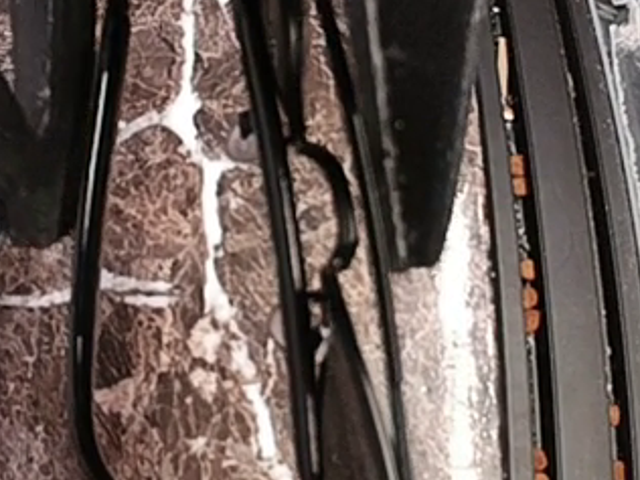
The distance from the camera to the spot at (422,337) is 0.227 m.
The camera's distance to the spot at (47,167) comes out to 0.095 m.
Of the spot at (412,470) and the spot at (531,9), the one nearer the lens is the spot at (412,470).
